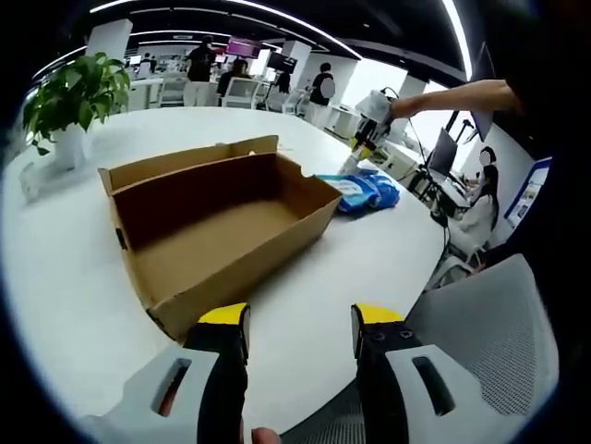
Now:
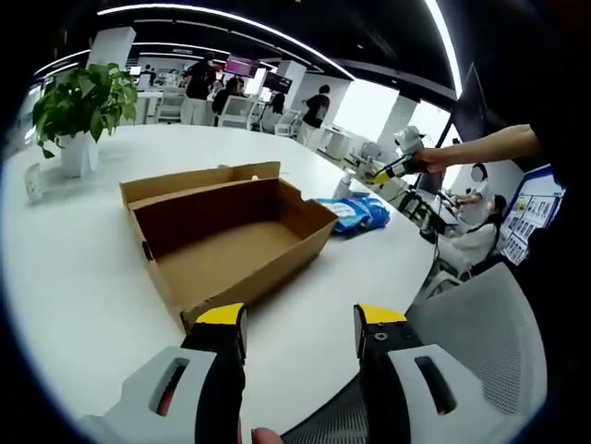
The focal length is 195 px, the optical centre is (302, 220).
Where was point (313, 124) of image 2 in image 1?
[320, 103]
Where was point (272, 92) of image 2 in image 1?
[277, 72]
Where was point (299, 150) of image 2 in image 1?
[305, 127]
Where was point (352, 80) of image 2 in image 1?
[359, 59]
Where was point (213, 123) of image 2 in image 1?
[217, 105]
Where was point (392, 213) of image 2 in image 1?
[402, 192]
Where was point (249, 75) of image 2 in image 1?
[252, 56]
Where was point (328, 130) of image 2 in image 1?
[335, 109]
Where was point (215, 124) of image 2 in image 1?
[218, 106]
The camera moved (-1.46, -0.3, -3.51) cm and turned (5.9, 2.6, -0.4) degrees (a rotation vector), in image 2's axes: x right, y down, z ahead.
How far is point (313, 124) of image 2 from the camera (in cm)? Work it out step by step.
Match in image 1: (320, 103)
Lens distortion: too large to triangulate
Depth ≈ 343.0 cm
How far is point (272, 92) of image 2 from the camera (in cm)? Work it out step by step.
Match in image 1: (277, 72)
Lens distortion: too large to triangulate
Depth ≈ 332.6 cm
